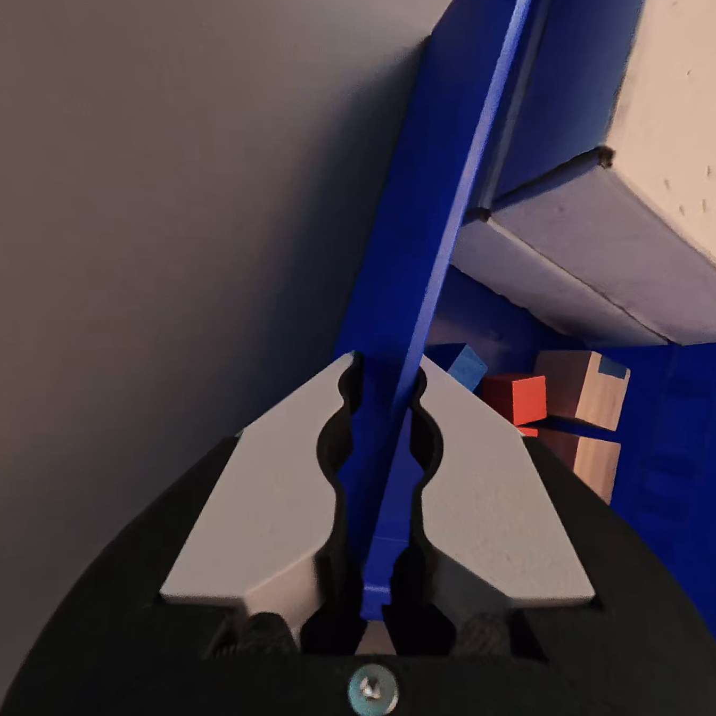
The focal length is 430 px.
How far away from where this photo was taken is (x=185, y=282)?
187 mm

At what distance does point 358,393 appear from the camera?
0.129 meters

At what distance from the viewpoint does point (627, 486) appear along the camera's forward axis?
24.2 cm

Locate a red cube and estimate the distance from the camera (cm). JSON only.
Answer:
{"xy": [519, 398], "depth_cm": 21.5}

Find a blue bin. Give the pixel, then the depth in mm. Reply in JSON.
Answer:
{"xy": [478, 158], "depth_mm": 126}

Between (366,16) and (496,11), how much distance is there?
102 mm

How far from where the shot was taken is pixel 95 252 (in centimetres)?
17.5

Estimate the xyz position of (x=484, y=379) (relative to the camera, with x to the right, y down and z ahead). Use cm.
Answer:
(7.0, 1.3, 23.1)

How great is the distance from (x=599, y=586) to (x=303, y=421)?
67 mm

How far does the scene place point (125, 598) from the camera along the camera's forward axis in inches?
2.50

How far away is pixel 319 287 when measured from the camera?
0.211 metres

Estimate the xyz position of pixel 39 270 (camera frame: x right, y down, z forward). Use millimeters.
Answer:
(-114, -30, 167)

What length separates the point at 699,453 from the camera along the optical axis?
0.710 feet

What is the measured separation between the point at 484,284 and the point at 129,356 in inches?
6.84

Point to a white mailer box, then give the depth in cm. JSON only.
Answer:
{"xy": [677, 191], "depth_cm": 14.6}

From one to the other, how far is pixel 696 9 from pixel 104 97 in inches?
8.34

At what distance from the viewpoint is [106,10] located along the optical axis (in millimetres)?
177
